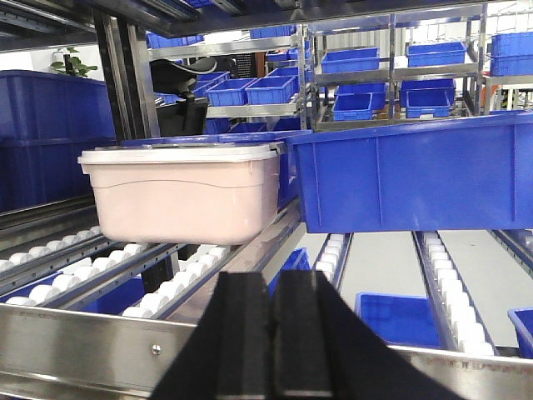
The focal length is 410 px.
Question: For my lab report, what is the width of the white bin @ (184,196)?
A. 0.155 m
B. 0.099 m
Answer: A.

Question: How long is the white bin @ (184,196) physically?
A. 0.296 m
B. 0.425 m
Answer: A.

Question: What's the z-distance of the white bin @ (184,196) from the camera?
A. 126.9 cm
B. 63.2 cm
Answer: B.

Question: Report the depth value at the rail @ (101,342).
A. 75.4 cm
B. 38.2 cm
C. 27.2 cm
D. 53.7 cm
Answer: B.

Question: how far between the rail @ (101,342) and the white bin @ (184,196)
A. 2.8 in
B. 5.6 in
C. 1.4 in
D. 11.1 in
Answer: D.

